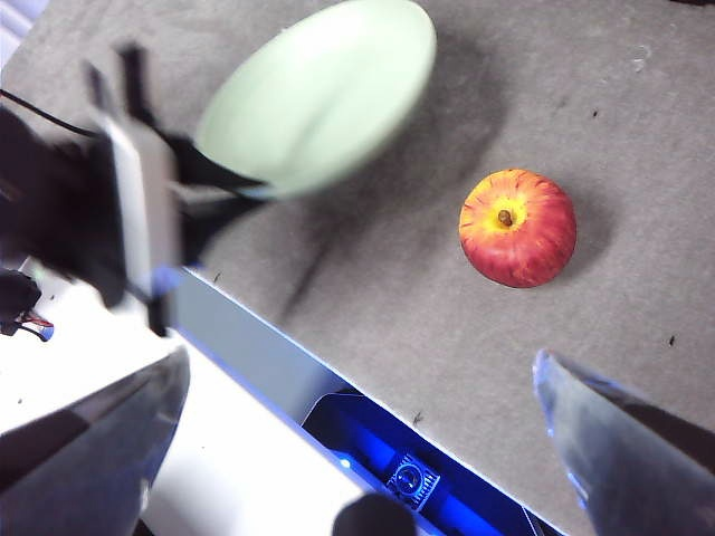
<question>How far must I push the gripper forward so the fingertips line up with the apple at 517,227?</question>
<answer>About 6.6 inches.</answer>
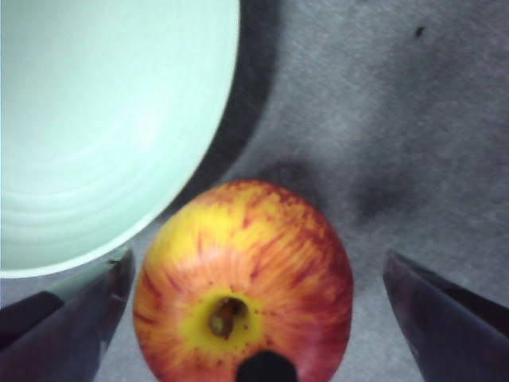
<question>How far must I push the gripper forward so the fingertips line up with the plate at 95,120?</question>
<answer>About 1.9 inches.</answer>
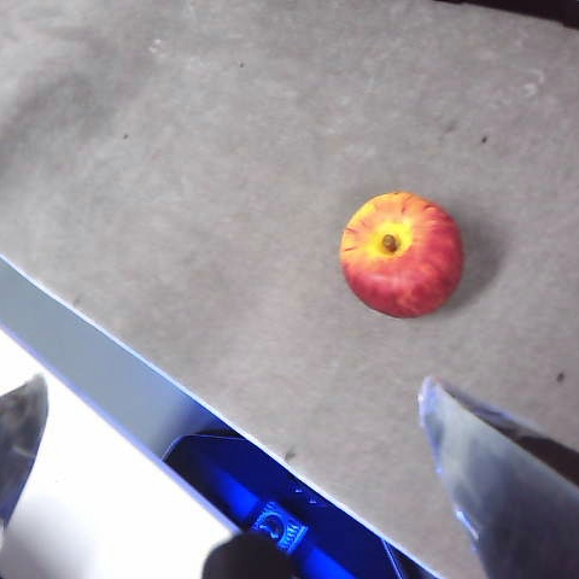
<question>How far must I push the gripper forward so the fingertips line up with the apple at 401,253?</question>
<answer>About 6.9 inches.</answer>
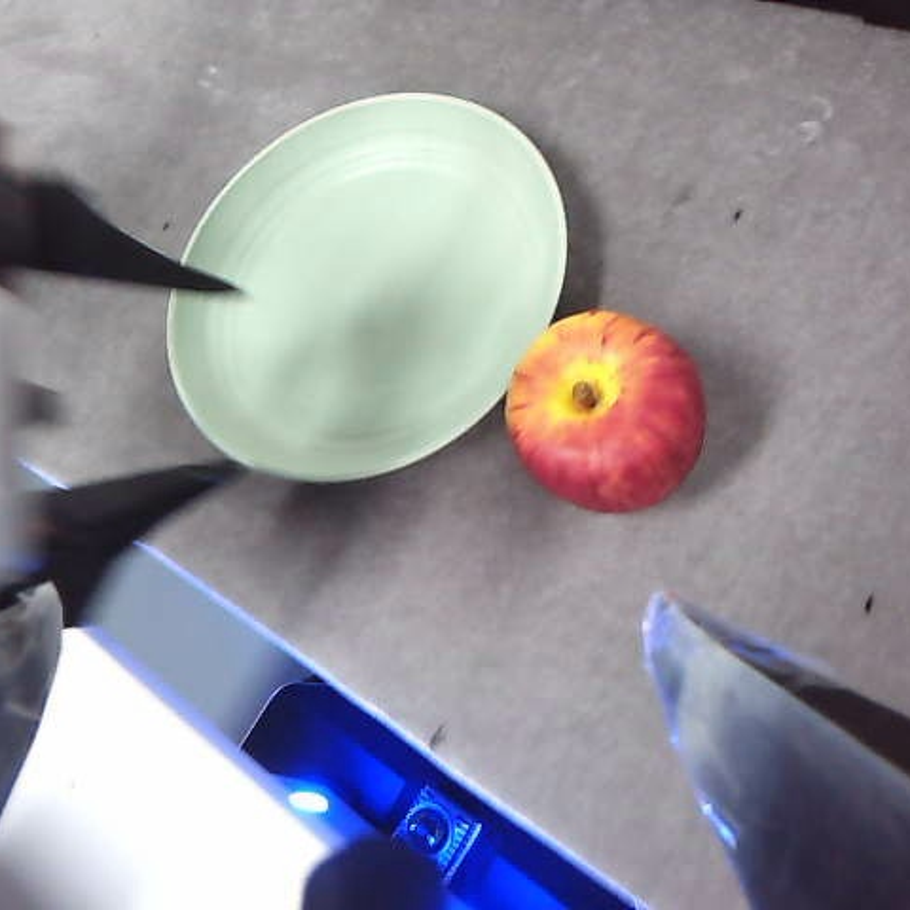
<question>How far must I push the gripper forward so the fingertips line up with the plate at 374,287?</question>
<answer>About 12.2 inches.</answer>
